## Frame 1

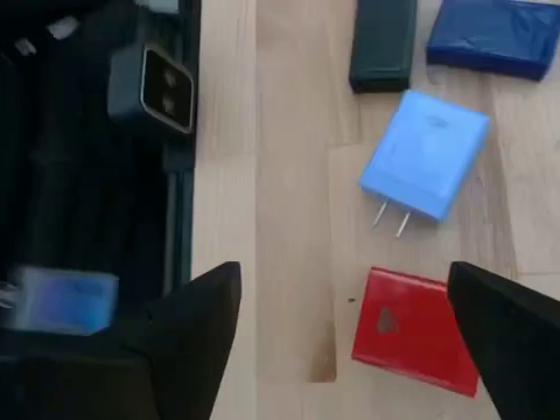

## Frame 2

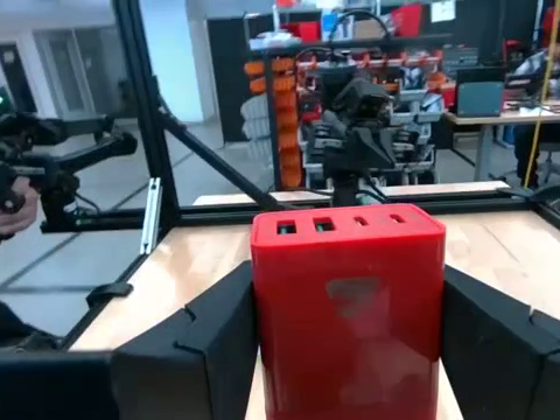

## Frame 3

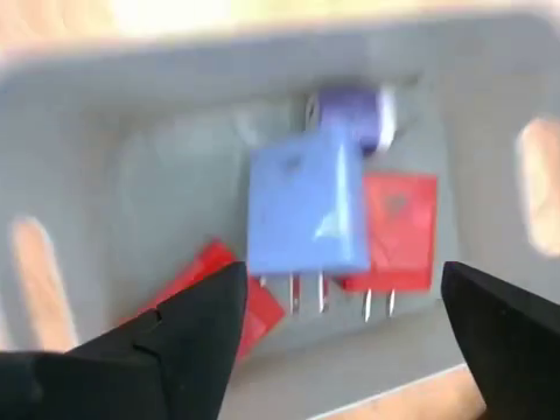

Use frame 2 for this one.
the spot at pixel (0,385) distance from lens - 0.038 meters
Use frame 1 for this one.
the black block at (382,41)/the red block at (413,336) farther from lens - the black block
